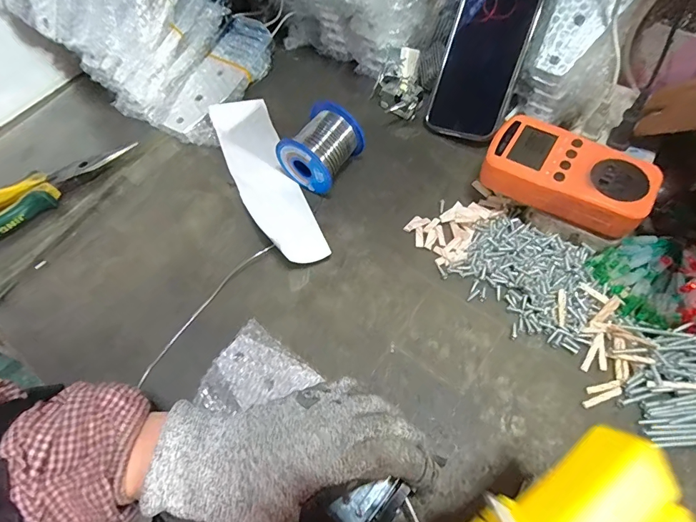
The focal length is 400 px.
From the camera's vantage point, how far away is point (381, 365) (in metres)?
0.33

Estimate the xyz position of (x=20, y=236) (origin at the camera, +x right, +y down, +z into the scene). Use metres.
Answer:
(-0.327, -0.025, 0.403)

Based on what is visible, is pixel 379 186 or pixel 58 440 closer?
pixel 58 440

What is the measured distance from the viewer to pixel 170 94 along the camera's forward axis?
459 mm

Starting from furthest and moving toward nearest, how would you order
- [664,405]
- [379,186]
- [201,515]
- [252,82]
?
1. [252,82]
2. [379,186]
3. [664,405]
4. [201,515]

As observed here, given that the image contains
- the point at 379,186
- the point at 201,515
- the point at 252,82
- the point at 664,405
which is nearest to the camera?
the point at 201,515

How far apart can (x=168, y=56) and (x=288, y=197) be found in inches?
8.64

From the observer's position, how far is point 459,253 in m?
0.36

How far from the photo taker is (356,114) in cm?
45.6

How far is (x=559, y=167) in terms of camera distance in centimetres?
32.4

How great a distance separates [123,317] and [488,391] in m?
0.32

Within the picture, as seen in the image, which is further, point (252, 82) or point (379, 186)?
point (252, 82)

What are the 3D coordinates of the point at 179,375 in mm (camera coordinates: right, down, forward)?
(-140, 94, 334)

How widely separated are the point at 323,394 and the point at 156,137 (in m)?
0.35

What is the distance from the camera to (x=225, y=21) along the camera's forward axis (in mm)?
487

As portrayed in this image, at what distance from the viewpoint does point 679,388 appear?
296 millimetres

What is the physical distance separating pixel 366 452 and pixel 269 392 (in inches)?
4.03

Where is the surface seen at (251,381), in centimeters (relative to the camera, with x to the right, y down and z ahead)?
(-7.4, 9.1, 30.7)

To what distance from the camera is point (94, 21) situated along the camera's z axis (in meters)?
0.38

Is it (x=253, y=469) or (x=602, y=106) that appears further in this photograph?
(x=602, y=106)

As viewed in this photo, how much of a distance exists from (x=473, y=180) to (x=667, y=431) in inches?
9.90

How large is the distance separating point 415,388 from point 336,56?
0.40 metres

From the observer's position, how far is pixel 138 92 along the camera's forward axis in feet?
1.47
